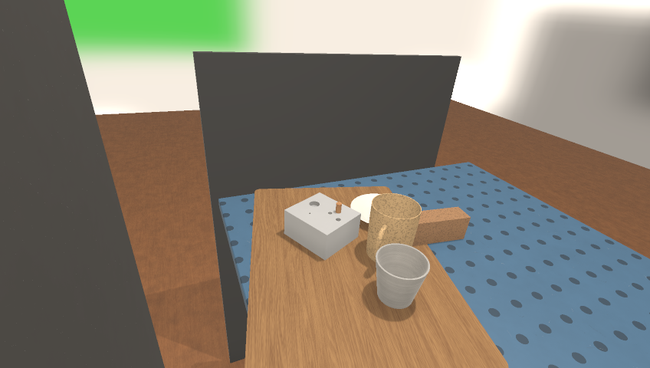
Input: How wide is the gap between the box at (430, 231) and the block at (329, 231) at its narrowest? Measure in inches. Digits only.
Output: 3.9
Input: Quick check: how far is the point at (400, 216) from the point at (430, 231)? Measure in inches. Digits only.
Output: 3.1
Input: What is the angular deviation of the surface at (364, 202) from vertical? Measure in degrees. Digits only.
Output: 59
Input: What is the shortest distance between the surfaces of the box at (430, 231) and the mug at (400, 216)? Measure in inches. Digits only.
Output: 0.3
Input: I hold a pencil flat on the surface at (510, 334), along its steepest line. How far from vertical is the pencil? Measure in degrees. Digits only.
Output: 90
